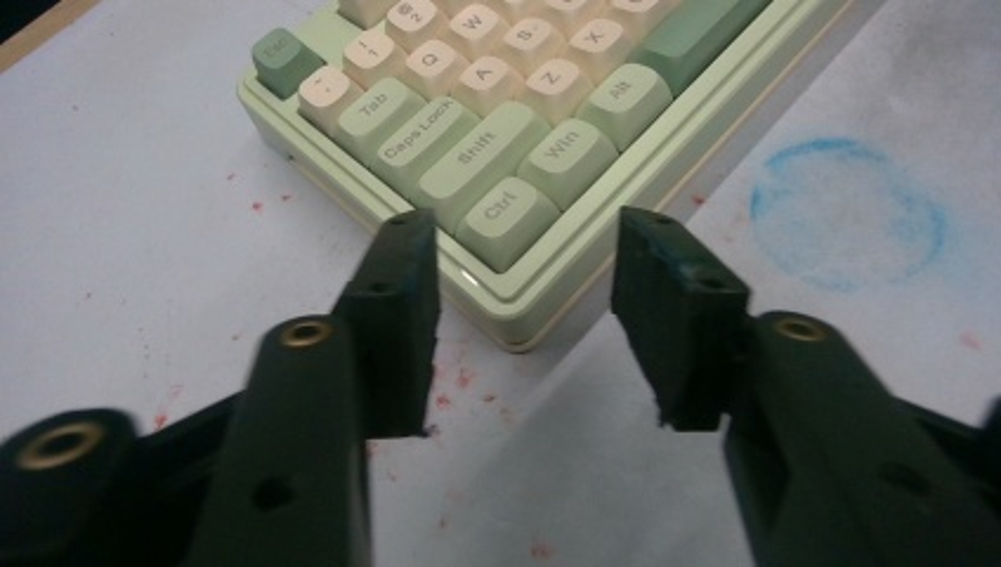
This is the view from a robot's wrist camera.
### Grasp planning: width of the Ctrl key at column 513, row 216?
Approximately 0.9 inches.

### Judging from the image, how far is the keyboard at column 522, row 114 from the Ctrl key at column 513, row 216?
Approximately 1.3 inches.

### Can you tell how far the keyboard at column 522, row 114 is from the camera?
Approximately 5.5 inches.

